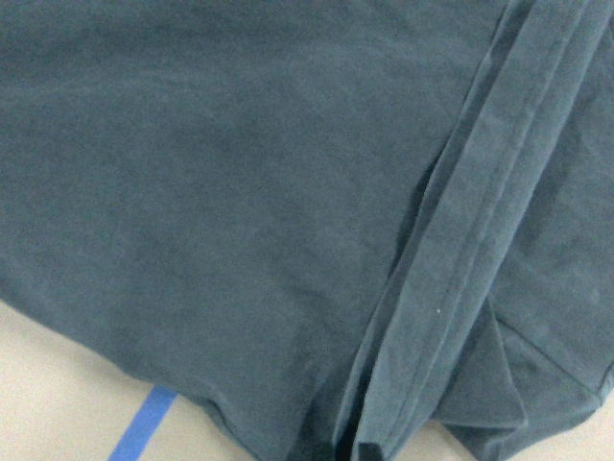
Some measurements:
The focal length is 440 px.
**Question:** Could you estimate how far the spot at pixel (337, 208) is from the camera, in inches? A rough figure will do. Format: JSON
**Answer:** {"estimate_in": 7}

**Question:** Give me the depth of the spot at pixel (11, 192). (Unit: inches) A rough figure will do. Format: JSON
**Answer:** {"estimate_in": 6}

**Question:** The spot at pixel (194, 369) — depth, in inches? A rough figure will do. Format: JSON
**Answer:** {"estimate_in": 7}

